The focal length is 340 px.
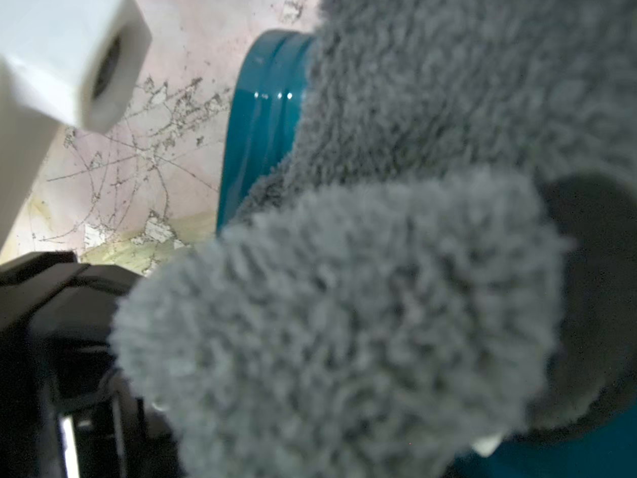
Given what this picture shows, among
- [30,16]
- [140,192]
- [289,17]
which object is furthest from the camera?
[140,192]

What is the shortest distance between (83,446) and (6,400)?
0.020m

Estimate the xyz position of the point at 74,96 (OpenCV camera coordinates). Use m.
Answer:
(-0.051, -0.028, 0.076)

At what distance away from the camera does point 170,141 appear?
0.175 metres

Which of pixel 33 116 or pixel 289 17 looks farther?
pixel 289 17

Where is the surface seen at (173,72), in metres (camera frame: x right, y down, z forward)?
(-0.068, -0.073, 0.170)

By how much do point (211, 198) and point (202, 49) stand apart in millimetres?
62

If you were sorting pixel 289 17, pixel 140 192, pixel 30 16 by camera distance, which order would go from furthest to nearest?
1. pixel 140 192
2. pixel 289 17
3. pixel 30 16

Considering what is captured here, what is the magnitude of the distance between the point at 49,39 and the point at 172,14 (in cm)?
11.2

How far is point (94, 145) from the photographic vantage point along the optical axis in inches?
7.83

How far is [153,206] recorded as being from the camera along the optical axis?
0.605 ft

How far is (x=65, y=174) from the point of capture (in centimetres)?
21.4

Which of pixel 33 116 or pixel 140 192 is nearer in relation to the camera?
pixel 33 116

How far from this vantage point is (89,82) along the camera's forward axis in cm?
7.8

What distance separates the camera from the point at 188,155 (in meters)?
0.171

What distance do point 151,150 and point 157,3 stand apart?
0.207 ft

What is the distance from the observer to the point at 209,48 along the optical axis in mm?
160

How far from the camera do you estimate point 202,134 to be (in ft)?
0.545

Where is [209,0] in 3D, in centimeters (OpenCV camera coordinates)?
(-4.7, -9.7, 15.7)

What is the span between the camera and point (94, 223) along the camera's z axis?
0.678ft

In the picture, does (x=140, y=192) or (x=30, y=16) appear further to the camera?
(x=140, y=192)

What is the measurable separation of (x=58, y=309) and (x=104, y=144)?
14.2 cm
